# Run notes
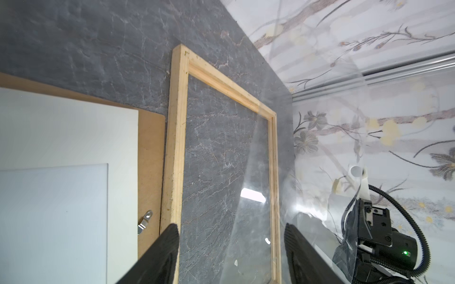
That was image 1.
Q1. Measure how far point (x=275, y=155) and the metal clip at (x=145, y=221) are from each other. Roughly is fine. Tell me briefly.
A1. ~15 inches

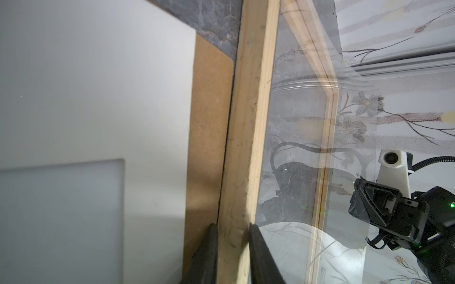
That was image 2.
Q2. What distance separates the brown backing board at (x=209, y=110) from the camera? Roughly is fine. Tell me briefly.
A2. The camera is 3 inches from the brown backing board at (x=209, y=110).

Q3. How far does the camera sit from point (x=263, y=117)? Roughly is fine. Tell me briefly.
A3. About 4 inches.

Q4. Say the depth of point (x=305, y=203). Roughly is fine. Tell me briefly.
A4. I'd estimate 11 inches.

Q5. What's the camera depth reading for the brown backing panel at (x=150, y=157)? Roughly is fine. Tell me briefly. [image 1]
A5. 7 inches, roughly.

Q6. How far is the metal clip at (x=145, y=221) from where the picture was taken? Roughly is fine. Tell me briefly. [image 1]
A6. 7 inches, roughly.

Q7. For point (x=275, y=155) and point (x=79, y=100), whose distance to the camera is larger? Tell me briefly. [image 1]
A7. point (x=275, y=155)

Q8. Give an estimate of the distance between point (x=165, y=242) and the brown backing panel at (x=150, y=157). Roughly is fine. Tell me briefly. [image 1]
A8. I'd say 5 inches.

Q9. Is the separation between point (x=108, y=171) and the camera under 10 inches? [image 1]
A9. yes

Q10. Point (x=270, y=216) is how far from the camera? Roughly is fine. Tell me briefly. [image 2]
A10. Close to 7 inches.

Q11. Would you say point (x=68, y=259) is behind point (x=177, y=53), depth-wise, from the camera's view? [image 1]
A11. no

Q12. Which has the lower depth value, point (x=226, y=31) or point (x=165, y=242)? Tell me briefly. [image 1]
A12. Should be point (x=165, y=242).

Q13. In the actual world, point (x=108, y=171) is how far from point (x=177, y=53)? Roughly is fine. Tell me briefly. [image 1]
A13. Straight line: 6 inches.

